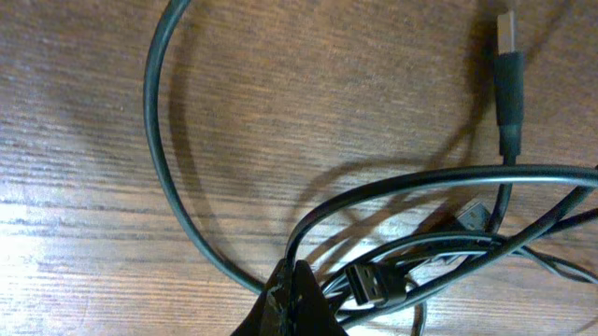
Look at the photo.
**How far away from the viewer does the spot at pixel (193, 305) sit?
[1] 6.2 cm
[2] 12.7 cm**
[2] 12.7 cm

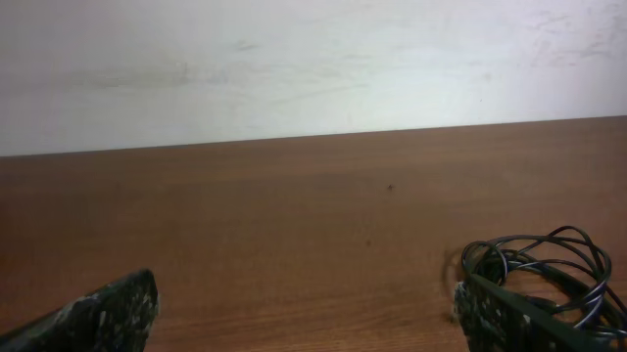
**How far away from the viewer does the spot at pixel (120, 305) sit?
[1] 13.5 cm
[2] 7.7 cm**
[2] 7.7 cm

